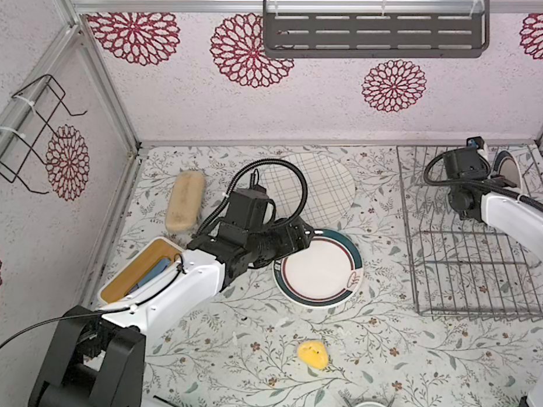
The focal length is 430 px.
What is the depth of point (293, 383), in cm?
83.4
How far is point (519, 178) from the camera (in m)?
0.94
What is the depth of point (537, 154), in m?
1.24
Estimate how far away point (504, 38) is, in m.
1.03
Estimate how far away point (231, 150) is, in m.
1.22
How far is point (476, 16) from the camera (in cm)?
94.7
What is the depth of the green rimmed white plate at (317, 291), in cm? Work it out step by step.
Opposite edges: (281, 291), (353, 291)
Actual span ≈ 15.5 cm
Span in the image = 353 − 281 = 72 px
Distance = focal length × actual span / span in the image = 430 × 15.5 / 72 = 92.6 cm
